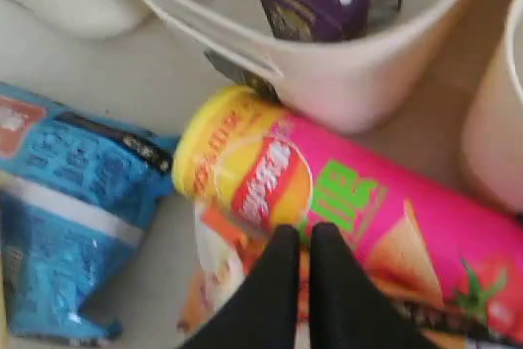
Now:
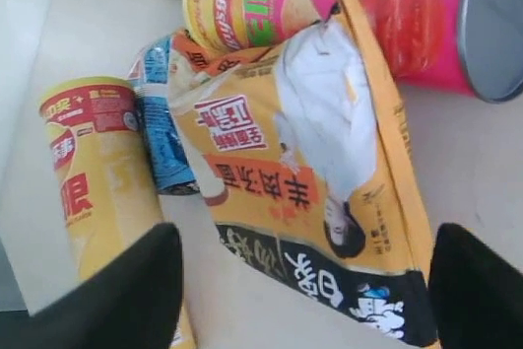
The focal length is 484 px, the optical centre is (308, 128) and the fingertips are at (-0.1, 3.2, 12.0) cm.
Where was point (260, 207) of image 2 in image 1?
out of view
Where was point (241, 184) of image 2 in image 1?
out of view
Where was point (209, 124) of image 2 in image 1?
out of view
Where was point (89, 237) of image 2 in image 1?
out of view
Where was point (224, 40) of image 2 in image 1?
[239, 209]
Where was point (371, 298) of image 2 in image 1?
out of view
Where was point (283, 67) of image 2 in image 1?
out of view
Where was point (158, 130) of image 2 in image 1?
[59, 271]
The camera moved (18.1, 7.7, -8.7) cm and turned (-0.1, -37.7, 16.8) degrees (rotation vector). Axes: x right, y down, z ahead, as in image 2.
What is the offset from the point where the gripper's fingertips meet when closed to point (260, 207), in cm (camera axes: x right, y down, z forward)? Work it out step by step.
In image 1: out of view, so can't triangulate
Depth ≈ 23.8 cm
Right of the camera = (x − centre x) × depth / focal length = (260 − 308) × 23.8 / 484 = -2.4 cm
Down from the camera = (y − centre y) × depth / focal length = (207 − 128) × 23.8 / 484 = 3.9 cm
From the fingertips = (right, down, depth) − fingertips = (-2.4, 3.9, 23.8) − (-0.1, 3.2, 12.0) = (-2.3, 0.7, 11.8) cm
Between the fingers? no
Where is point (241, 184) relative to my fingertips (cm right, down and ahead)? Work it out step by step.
In image 1: out of view, so can't triangulate
Depth ≈ 24.3 cm
Right of the camera = (x − centre x) × depth / focal length = (241 − 308) × 24.3 / 484 = -3.4 cm
Down from the camera = (y − centre y) × depth / focal length = (184 − 128) × 24.3 / 484 = 2.8 cm
From the fingertips = (right, down, depth) − fingertips = (-3.4, 2.8, 24.3) − (-0.1, 3.2, 12.0) = (-3.3, -0.4, 12.3) cm
Between the fingers? no
